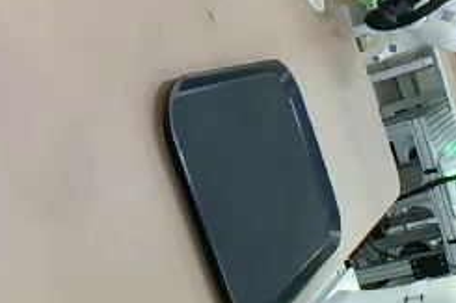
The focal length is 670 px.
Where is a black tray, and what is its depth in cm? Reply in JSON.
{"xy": [246, 151], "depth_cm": 73.6}
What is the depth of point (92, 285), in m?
0.48
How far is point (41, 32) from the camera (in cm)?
48.0
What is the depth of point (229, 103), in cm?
72.6
